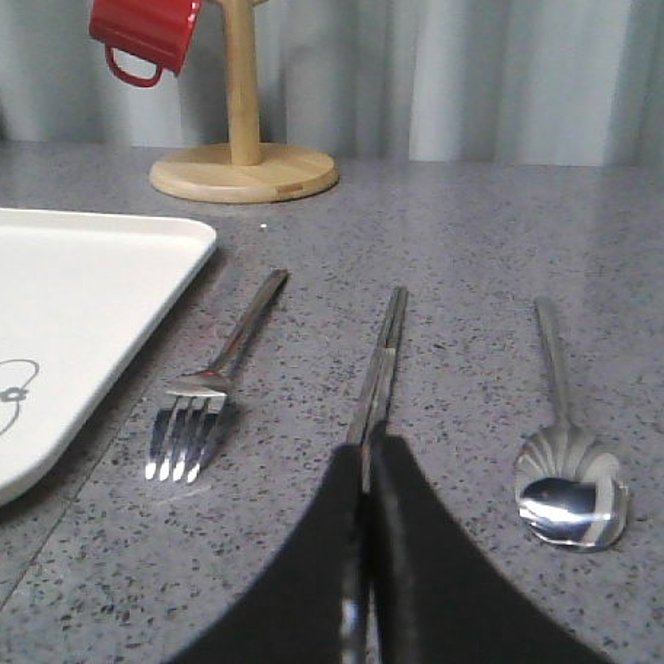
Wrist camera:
Input: For the fork located at (203, 393) to stay on its side of the gripper but get farther away, must it move right or left in the camera's view?
Output: Left
Input: Is the plate located at (28, 307)'s pixel x-coordinate less than half the image width?
Output: Yes
Input: If the left side of the image is trimmed away right up to the gripper, is the fork located at (203, 393) removed?
Output: Yes
